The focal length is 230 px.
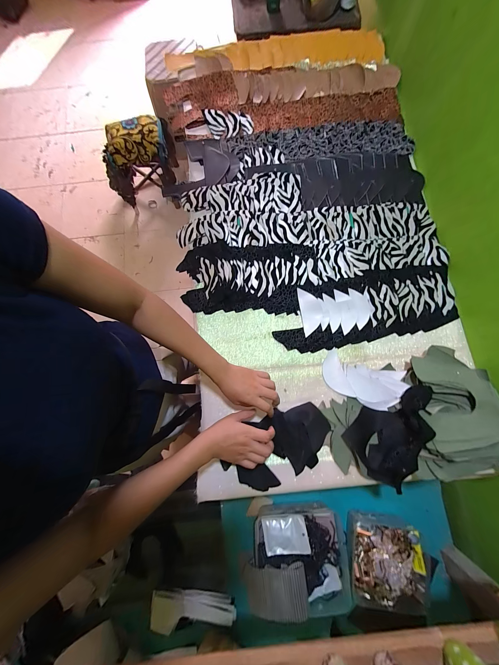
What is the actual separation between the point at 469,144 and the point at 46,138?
2.58m

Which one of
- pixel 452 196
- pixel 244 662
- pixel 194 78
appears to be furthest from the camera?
pixel 194 78

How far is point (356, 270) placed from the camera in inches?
21.12

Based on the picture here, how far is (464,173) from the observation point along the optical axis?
0.47 metres

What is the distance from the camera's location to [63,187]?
5.232 ft

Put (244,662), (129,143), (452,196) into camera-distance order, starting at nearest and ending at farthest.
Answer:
(244,662) → (452,196) → (129,143)

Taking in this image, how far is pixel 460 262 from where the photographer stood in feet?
1.66

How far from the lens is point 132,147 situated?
114.2cm

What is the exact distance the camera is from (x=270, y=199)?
1.897 feet

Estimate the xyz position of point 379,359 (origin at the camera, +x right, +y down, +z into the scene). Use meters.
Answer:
(0.294, 0.060, 0.510)

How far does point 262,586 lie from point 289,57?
4.570 ft

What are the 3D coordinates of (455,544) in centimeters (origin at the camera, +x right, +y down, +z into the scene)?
(51.5, 52.9, 56.2)

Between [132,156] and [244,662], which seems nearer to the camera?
[244,662]

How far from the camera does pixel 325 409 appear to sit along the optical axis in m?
0.48

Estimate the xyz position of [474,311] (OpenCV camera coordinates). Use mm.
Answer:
(487, -45, 488)

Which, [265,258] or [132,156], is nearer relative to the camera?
[265,258]

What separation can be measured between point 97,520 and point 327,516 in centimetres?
47.7

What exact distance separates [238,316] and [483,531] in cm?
76.0

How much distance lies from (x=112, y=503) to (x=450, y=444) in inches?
22.32

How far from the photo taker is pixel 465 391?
1.458 ft

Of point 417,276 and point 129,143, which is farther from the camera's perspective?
point 129,143

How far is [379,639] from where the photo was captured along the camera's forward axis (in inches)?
13.01

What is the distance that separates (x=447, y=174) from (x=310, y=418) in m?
0.62
